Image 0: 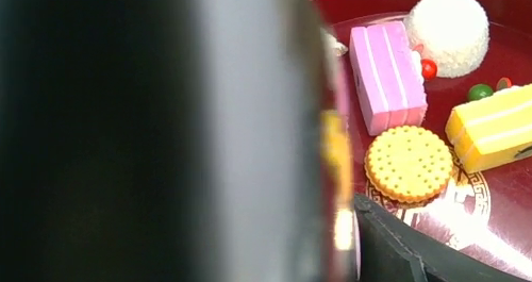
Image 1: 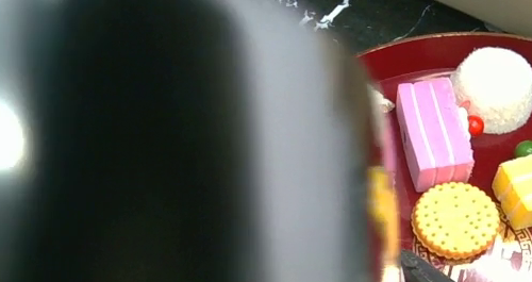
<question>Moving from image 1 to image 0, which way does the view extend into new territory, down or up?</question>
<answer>Down</answer>
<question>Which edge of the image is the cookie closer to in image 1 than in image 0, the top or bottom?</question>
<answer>Bottom</answer>
